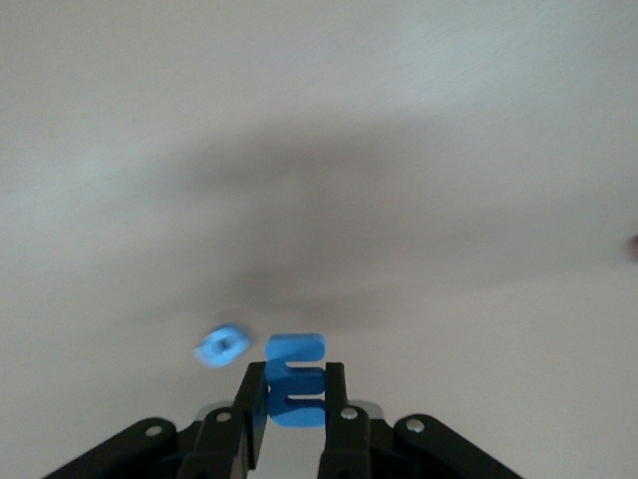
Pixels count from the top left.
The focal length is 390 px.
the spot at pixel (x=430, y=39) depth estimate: 19.7 cm.
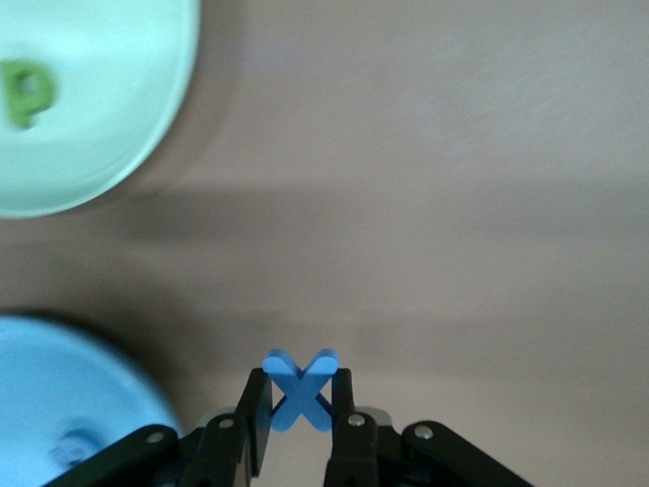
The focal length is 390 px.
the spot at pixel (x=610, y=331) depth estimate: 22.3 cm.
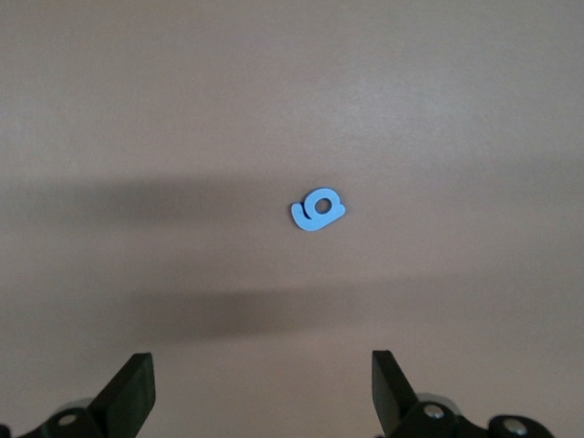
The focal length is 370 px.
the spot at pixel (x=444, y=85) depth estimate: 24.5 cm.
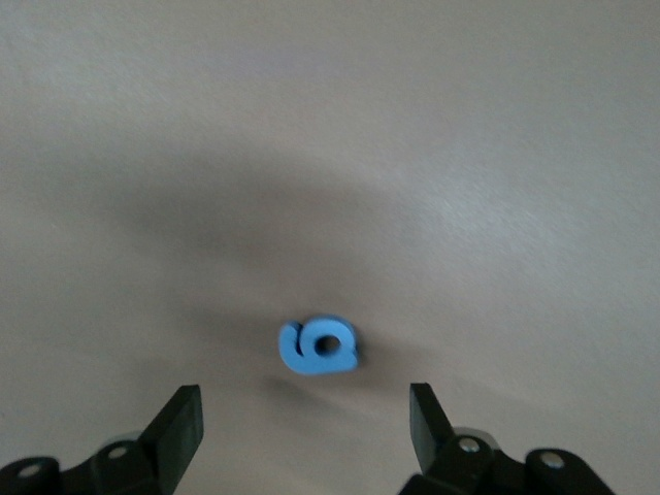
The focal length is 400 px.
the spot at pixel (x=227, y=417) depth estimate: 18.7 cm.
